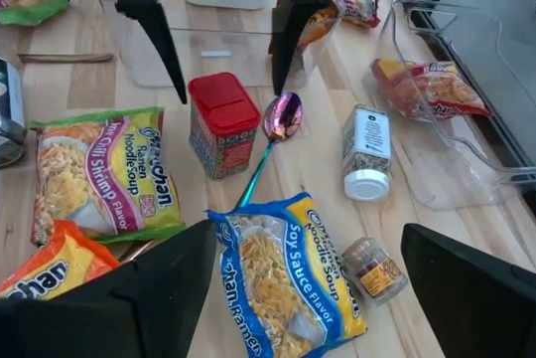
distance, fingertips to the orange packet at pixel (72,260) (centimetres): 19.9
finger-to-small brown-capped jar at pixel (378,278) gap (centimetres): 19.5
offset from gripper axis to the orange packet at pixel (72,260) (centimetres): 15.8 to the left, then 7.5 down
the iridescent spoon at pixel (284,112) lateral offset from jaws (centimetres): 0.8 to the left
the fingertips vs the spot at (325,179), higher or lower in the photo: lower
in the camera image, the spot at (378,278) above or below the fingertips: below
